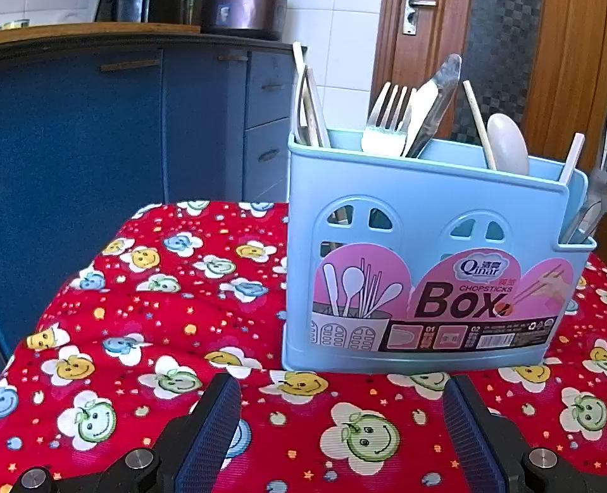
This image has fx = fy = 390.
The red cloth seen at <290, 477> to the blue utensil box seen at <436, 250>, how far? 13.2 cm
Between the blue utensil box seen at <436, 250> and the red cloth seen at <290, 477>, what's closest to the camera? the red cloth
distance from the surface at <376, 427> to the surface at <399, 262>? 8.5 cm
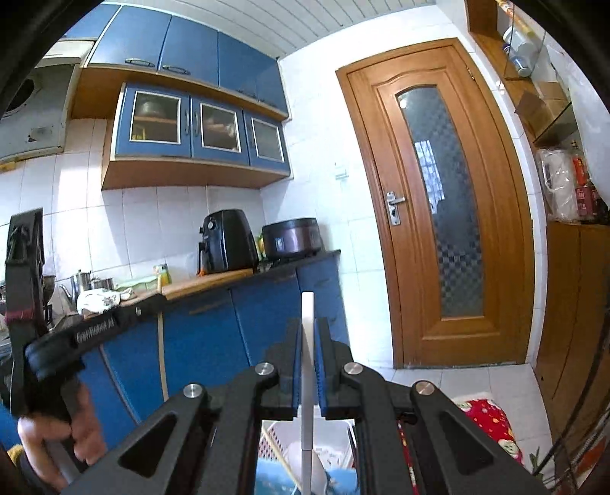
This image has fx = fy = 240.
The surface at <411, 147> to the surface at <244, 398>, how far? 129.7 cm
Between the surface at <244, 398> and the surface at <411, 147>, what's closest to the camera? the surface at <244, 398>
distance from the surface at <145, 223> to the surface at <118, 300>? 58.5 cm
